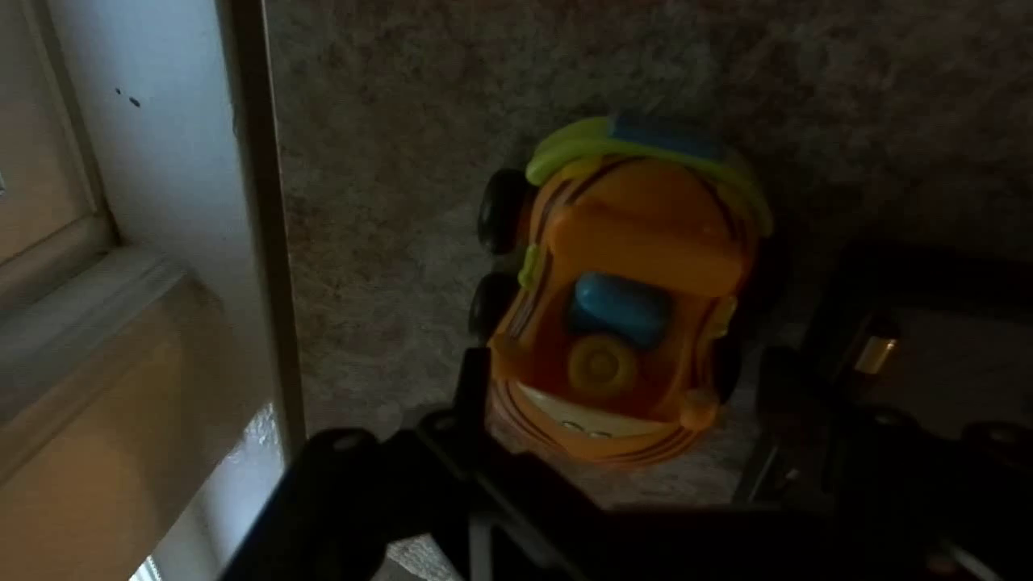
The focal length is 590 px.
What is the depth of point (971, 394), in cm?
21.0
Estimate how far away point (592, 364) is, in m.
0.161
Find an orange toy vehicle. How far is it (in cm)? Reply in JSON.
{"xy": [640, 224], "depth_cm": 14.4}
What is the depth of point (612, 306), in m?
0.156
